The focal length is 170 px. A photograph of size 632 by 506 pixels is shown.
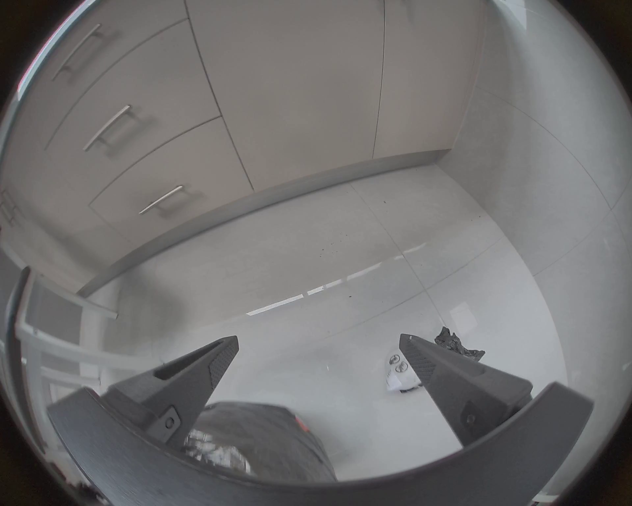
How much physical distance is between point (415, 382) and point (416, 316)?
15.9 centimetres

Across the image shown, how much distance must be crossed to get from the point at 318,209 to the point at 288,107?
313mm

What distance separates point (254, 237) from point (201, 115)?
359mm

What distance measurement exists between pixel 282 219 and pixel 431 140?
1.983ft

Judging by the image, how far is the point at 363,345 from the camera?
0.34 metres

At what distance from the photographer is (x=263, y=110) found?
0.28 metres

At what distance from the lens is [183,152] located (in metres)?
0.29

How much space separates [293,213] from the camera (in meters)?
0.55

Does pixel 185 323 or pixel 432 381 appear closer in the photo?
pixel 432 381

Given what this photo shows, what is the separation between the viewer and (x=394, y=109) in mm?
351

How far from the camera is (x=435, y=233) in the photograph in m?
0.47

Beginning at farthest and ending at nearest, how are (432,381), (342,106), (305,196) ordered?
1. (305,196)
2. (342,106)
3. (432,381)

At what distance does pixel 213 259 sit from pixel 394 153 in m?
0.68

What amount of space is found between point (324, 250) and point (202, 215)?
413 millimetres

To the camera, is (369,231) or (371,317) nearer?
(371,317)

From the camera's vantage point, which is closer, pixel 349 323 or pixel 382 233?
pixel 349 323

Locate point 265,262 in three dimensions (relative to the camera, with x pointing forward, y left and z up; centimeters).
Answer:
(46.6, 14.0, -2.6)

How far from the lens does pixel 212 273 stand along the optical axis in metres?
0.46

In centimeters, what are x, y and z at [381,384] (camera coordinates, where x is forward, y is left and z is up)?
(29.4, -14.2, -28.1)

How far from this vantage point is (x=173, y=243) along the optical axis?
1.779 ft

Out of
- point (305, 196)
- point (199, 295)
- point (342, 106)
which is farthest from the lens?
point (305, 196)

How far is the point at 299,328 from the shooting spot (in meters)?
0.37

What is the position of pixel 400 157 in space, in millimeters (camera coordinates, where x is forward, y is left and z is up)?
(566, -331, 371)
